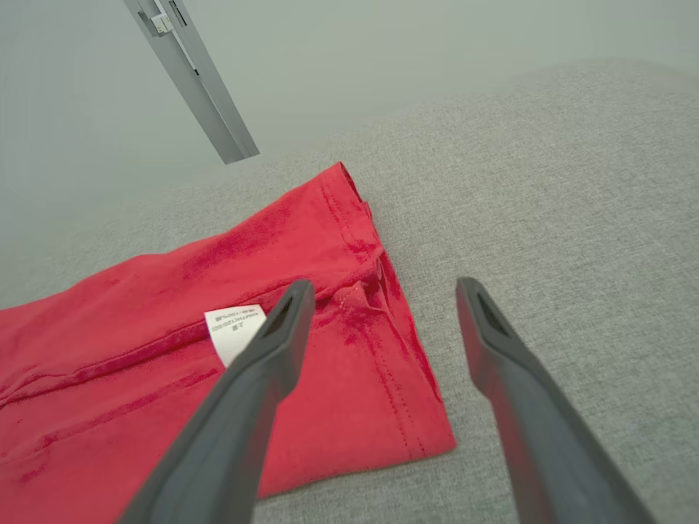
### How far is point [77, 326] located from point [34, 500] (centimetres)? No need to be exact.
9

### Tell which is farther away: point [286, 436] or point [22, 331].
point [22, 331]

### how far is point [215, 57] from point [286, 436] in real life
Answer in centimetres. No need to be exact.
62

### Which has the lower depth value, point [215, 57] or point [116, 455]?
point [116, 455]

### What's the distance from my viewpoint to point [34, 500] (centimetres)? No need to be exact.
16

